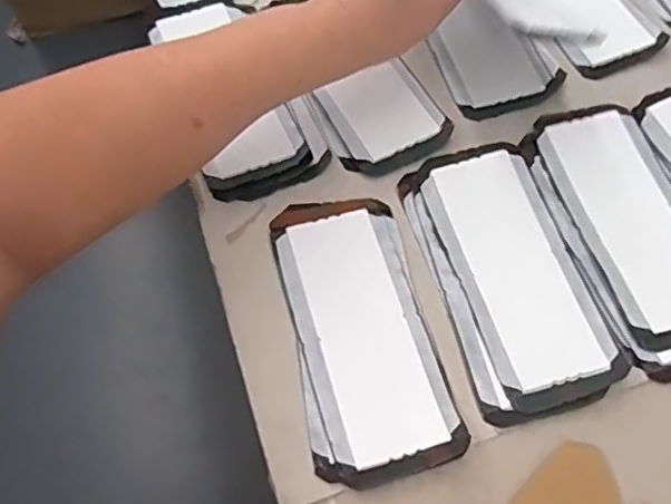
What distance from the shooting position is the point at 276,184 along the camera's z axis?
416mm

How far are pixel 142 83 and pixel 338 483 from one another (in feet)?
0.738

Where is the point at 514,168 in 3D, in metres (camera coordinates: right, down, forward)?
(0.115, -0.053, 0.412)

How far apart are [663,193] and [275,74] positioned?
0.844ft

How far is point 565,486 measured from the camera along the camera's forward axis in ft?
1.092

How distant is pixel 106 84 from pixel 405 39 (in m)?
0.176

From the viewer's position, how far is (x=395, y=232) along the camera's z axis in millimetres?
398

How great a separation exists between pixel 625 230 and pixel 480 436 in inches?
6.38

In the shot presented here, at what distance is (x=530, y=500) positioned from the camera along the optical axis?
1.085 feet

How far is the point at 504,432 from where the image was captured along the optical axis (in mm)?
346

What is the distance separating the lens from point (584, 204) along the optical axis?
407 millimetres

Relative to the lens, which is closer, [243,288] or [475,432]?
[475,432]

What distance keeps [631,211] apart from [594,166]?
0.037 meters

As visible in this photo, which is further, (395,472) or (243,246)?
(243,246)

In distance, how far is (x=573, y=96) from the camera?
1.441 ft

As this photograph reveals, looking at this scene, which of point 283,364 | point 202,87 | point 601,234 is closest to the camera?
point 202,87

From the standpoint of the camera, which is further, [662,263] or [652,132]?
[652,132]

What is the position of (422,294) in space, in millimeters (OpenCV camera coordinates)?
(52, 25, 379)

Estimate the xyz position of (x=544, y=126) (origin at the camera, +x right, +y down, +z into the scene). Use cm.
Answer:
(13.9, -8.4, 42.7)

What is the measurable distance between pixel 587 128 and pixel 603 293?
119 mm

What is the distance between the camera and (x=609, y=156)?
0.421 meters

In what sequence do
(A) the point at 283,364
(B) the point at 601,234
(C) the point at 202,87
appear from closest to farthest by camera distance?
(C) the point at 202,87
(A) the point at 283,364
(B) the point at 601,234

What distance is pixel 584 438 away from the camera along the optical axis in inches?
13.49
